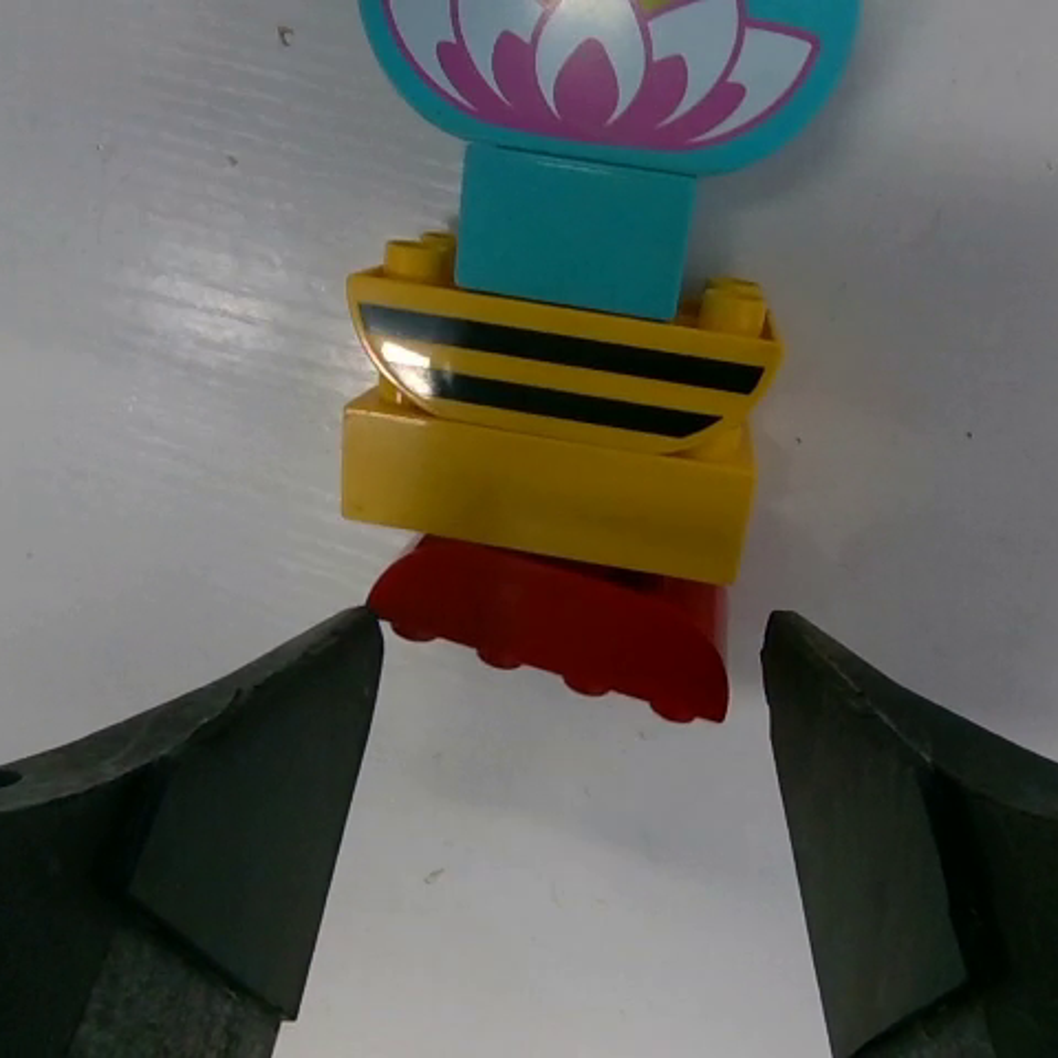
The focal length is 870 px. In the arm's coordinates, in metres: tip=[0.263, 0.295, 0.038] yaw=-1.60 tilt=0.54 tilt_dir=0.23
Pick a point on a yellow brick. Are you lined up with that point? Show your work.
Yellow brick: at (549, 490)
Spot straight below the gripper: (569, 632)
Offset right in the picture ≈ -0.001 m
Offset up in the picture ≈ 0.028 m
Picture right, in the arm's axes = (cos(yaw), sin(yaw)) = (cos(-1.60), sin(-1.60)) = (-0.029, -1.000)
Picture up, in the arm's axes = (-sin(yaw), cos(yaw)) = (1.000, -0.029)
Move = offset right × picture right + offset up × picture up = -0.001 × (-0.029, -1.000) + 0.028 × (1.000, -0.029) = (0.028, 0.000) m
Target = tip + move = (0.263, 0.295) + (0.028, 0.000) = (0.291, 0.295) m
Distance to move = √(0.028² + 0.000²) = 0.028 m
Lined up (within 0.02 m)? 0.028 ≥ 0.02, so no
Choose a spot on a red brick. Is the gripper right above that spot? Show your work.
Red brick: at (560, 622)
Spot straight below the gripper: (569, 632)
Offset right in the picture ≈ 0.001 m
Offset up in the picture ≈ 0.005 m
Picture right, in the arm's axes = (cos(yaw), sin(yaw)) = (cos(-1.60), sin(-1.60)) = (-0.029, -1.000)
Picture up, in the arm's axes = (-sin(yaw), cos(yaw)) = (1.000, -0.029)
Move = offset right × picture right + offset up × picture up = 0.001 × (-0.029, -1.000) + 0.005 × (1.000, -0.029) = (0.005, -0.001) m
Target = tip + move = (0.263, 0.295) + (0.005, -0.001) = (0.268, 0.294) m
Distance to move = √(0.005² + (-0.001)²) = 0.005 m
Lined up (within 0.02 m)? 0.005 < 0.02, so yes
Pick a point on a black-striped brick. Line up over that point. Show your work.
Black-striped brick: at (569, 355)
Spot straight below the gripper: (569, 632)
Offset right in the picture ≈ 0.003 m
Offset up in the picture ≈ 0.048 m
Picture right, in the arm's axes = (cos(yaw), sin(yaw)) = (cos(-1.60), sin(-1.60)) = (-0.029, -1.000)
Picture up, in the arm's axes = (-sin(yaw), cos(yaw)) = (1.000, -0.029)
Move = offset right × picture right + offset up × picture up = 0.003 × (-0.029, -1.000) + 0.048 × (1.000, -0.029) = (0.048, -0.004) m
Target = tip + move = (0.263, 0.295) + (0.048, -0.004) = (0.311, 0.291) m
Distance to move = √(0.048² + (-0.004)²) = 0.048 m
Lined up before the move (within 0.02 m)? 0.048 ≥ 0.02, so no
